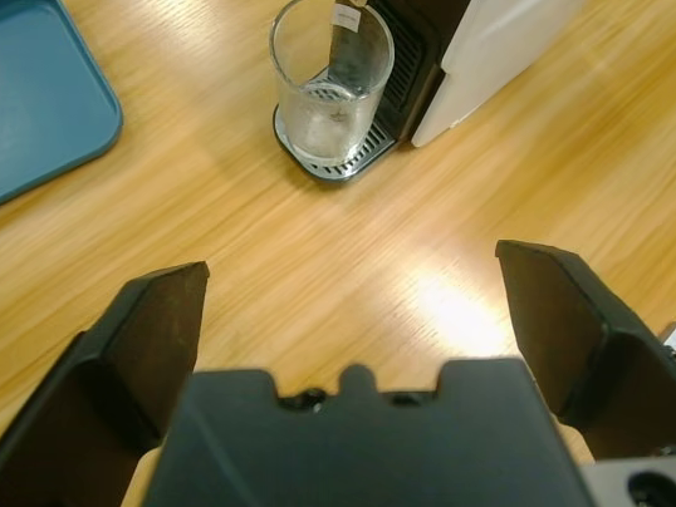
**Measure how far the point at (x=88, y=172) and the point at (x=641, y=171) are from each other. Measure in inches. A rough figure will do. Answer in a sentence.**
The vector from the point at (x=88, y=172) to the point at (x=641, y=171) has a length of 20 inches.

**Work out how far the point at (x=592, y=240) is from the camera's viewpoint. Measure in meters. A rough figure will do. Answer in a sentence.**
Looking through the camera, the point at (x=592, y=240) is about 0.34 meters away.

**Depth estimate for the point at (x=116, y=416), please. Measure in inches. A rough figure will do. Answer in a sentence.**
The depth of the point at (x=116, y=416) is 3 inches.

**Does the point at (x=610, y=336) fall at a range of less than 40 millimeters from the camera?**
No.

